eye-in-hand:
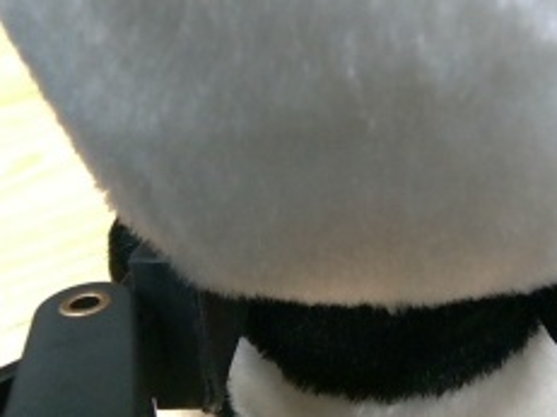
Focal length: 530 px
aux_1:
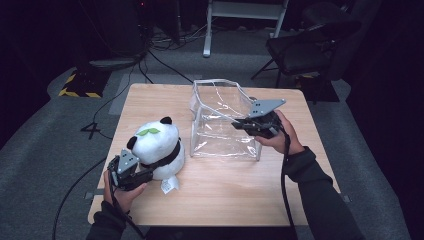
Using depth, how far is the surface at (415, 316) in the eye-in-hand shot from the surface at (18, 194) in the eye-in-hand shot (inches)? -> 8.6in
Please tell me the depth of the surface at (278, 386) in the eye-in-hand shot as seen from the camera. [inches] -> 3.8in
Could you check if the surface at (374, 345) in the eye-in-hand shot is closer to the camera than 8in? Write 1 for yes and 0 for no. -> 1
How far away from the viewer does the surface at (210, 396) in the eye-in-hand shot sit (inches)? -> 3.4in
